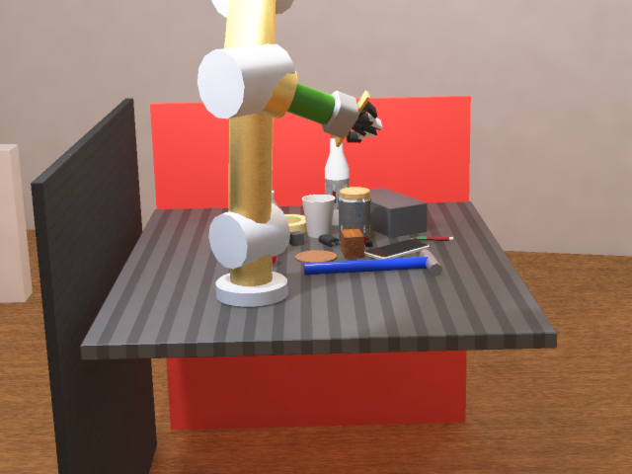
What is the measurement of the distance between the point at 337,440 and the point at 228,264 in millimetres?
1134

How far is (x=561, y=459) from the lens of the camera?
9.523 feet

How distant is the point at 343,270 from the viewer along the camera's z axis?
2250 millimetres

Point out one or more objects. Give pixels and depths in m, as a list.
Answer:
- cup (318, 214): 2.513 m
- phone (396, 250): 2.391 m

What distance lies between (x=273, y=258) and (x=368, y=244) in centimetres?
25.8

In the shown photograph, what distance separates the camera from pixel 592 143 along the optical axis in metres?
4.626

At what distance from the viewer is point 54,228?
188.2 cm

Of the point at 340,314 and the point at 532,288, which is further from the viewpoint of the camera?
the point at 532,288

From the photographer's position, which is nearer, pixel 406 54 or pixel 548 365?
pixel 548 365

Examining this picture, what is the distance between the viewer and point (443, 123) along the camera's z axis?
2.902 meters

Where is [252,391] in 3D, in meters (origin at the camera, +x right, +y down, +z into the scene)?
(-0.185, 0.449, 3.104)

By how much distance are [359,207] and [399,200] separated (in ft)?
0.571

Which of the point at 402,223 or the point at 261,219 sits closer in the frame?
the point at 261,219

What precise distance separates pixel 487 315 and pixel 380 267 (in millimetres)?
333

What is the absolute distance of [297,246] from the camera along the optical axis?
2.470 m

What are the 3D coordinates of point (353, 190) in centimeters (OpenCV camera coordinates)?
(8.5, -10.8, 246.4)

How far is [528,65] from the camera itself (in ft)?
15.098

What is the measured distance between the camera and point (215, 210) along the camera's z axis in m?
2.816
